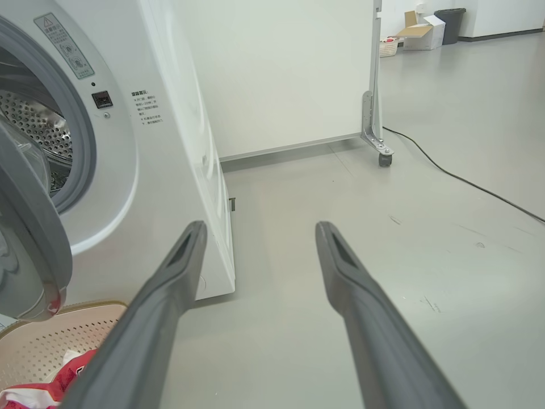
Any idea how far the white washing machine at (159, 170) is from the spot at pixel (464, 40), in millimeters? -> 3359 mm
Give me the range from the camera to the spot at pixel (245, 30). [millimeters] -> 822 mm
Which one is closer up, the white washing machine at (159, 170) or the caster at (384, 159)? -> the white washing machine
What's the z-distance of the spot at pixel (398, 113) from the camera, in millimeters? -> 1397 mm
